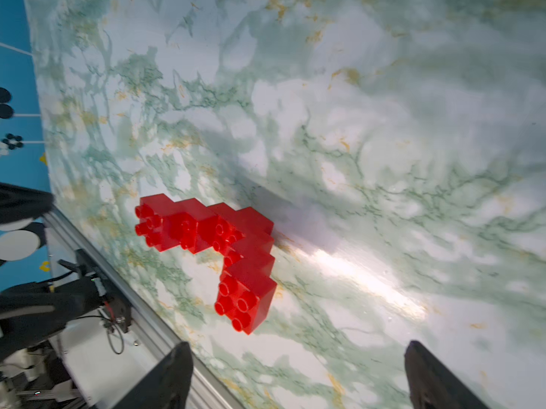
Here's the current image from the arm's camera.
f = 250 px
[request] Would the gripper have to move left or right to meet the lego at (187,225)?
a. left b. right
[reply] a.
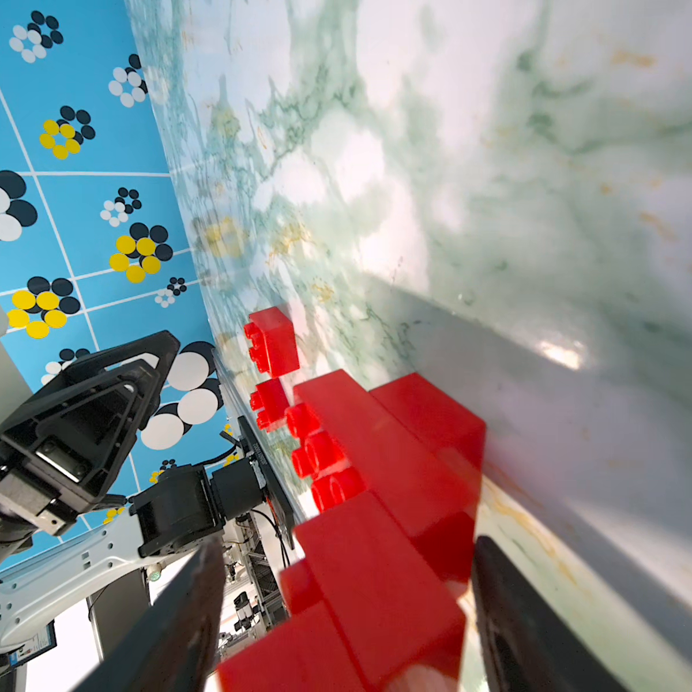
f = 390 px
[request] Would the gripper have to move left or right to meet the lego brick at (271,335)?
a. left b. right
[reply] a.
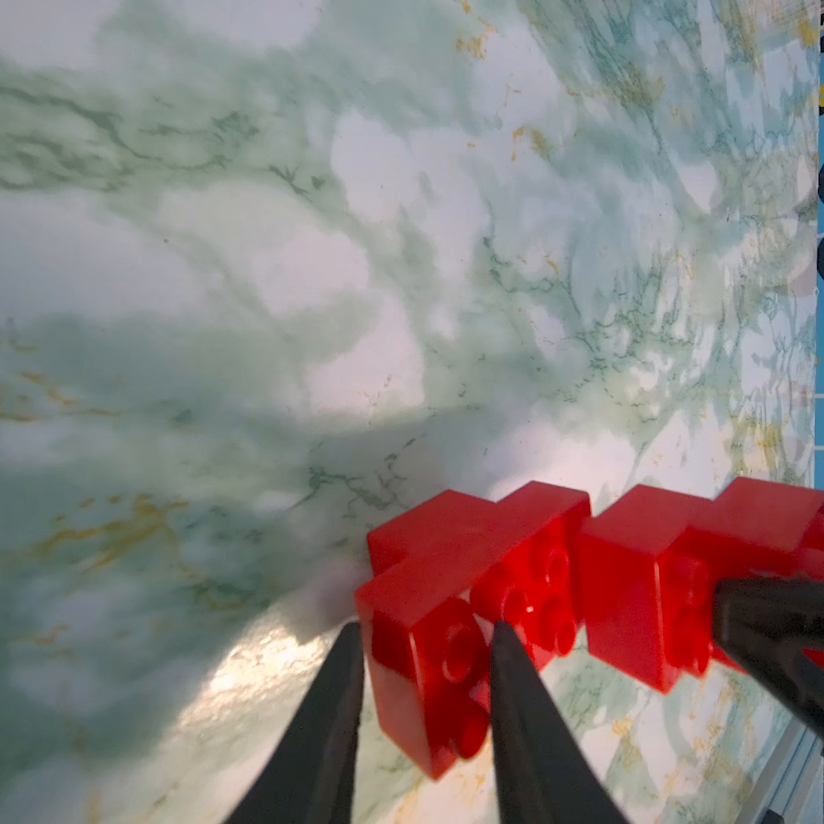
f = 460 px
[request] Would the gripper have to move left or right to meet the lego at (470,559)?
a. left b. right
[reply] b.
